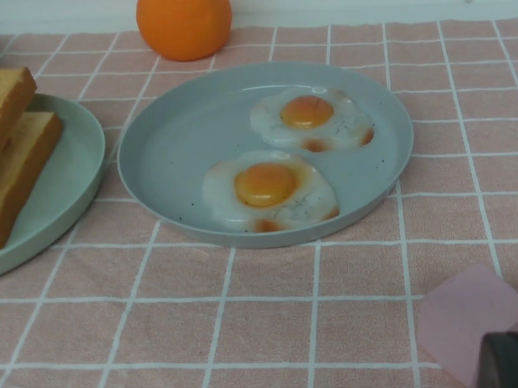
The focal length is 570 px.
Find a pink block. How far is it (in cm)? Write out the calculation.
Position in the image: (474, 305)
Edge pixels: (434, 358), (508, 284)
Size in the image = √((508 - 434)² + (358 - 284)²) = 105 px
True size ≈ 4.7 cm
Distance from the camera = focal length · true size / size in the image = 570 · 4.7 / 105 = 25.5 cm
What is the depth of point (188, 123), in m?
0.405
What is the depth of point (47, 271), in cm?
31.7
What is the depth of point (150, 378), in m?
0.265
